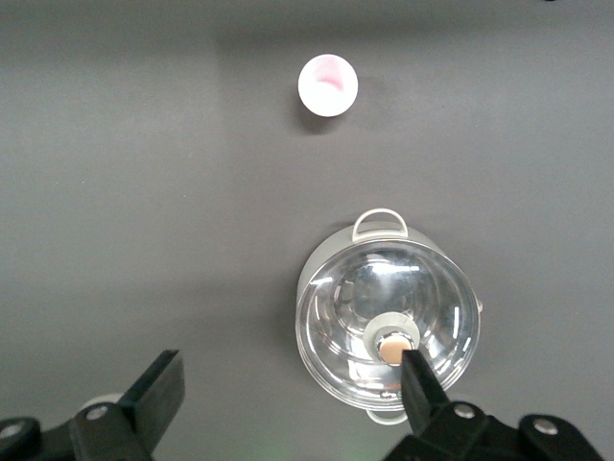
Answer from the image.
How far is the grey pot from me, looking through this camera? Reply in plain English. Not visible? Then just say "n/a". Relative to the camera, the grey pot sits at a depth of 44.6 cm.
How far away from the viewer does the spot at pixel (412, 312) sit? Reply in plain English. Looking through the camera, the spot at pixel (412, 312) is about 58.2 cm away.
